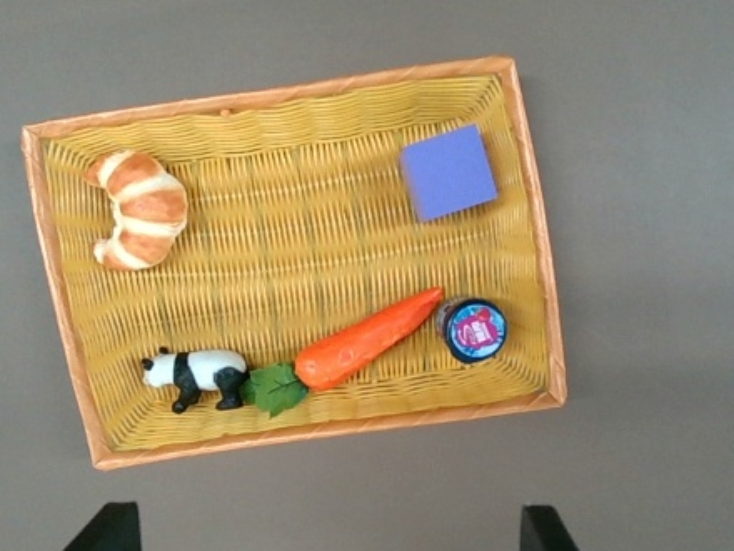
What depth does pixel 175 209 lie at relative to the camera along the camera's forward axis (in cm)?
53.4

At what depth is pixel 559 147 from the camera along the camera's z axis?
1.891ft

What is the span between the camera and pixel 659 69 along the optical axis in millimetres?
573

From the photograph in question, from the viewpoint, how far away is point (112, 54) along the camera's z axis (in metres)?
0.572

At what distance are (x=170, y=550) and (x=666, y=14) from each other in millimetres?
659

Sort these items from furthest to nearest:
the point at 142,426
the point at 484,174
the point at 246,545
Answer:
1. the point at 246,545
2. the point at 142,426
3. the point at 484,174

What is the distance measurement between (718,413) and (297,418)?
1.265 ft

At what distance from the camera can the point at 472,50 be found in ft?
1.877

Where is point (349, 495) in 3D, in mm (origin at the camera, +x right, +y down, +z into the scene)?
(-16, 203, 589)

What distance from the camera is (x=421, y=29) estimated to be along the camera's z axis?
0.571m

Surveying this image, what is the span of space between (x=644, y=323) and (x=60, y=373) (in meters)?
0.533

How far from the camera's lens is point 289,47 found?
0.572 meters

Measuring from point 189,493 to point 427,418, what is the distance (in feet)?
0.788

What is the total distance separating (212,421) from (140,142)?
0.796ft

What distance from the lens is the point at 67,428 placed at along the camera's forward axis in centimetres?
58.6

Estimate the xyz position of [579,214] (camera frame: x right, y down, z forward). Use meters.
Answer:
(0.190, -0.054, 0.579)

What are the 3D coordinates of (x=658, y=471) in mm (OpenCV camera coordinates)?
(270, 182, 589)

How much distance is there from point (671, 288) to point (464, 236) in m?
0.196

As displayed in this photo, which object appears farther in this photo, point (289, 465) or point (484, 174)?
point (289, 465)

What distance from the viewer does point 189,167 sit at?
0.573m

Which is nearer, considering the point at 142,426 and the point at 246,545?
the point at 142,426

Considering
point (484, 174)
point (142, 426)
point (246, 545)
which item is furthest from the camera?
point (246, 545)
